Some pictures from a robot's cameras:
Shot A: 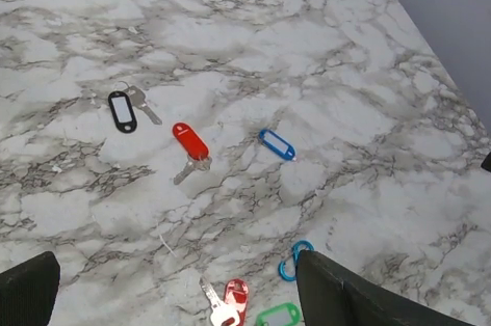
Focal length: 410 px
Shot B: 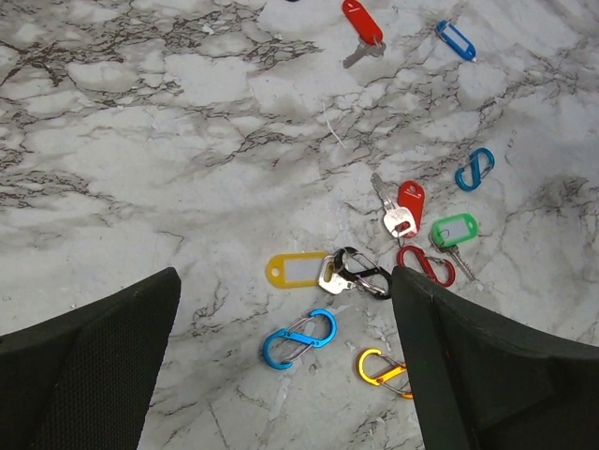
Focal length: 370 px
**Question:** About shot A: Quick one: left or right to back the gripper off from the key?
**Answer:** Right.

